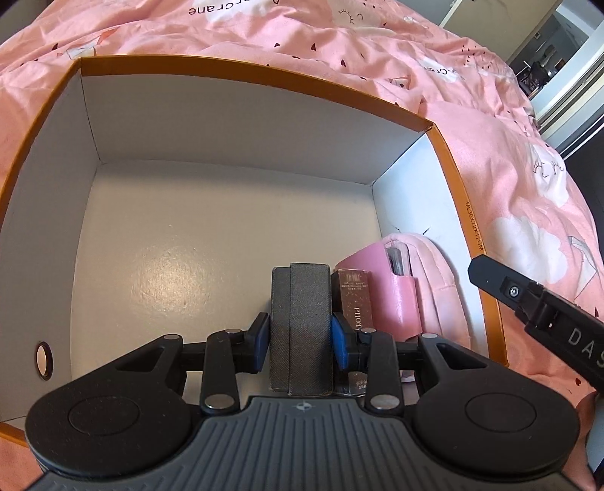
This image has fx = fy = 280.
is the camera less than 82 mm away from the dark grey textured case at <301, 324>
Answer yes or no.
No
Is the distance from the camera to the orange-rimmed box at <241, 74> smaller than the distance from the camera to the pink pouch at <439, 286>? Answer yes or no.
Yes
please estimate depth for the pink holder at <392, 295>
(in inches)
About 7.3 in
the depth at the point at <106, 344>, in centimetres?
About 16.3 cm
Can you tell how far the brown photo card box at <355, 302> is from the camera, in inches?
About 7.3 in
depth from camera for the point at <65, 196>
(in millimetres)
About 145 mm
